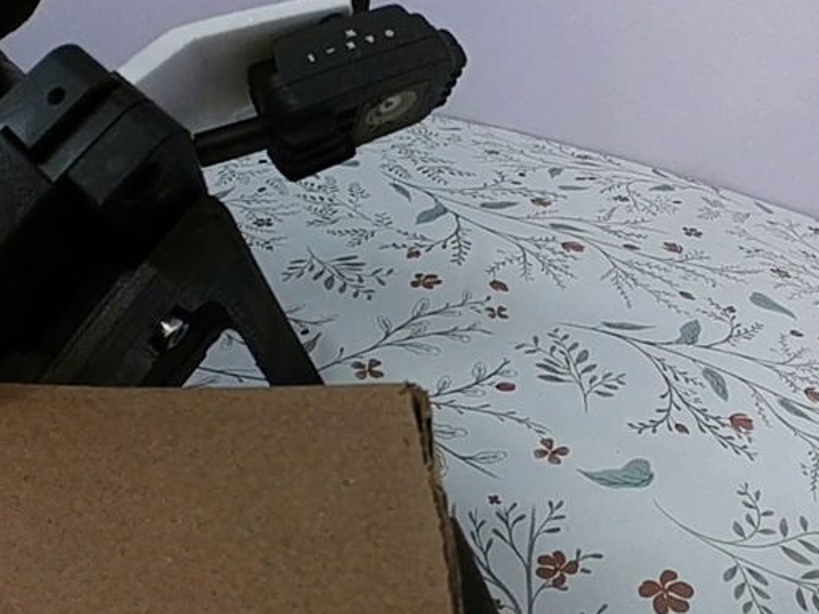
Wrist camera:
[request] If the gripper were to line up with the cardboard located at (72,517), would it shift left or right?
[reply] Left
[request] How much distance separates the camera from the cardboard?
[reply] 2.1 in
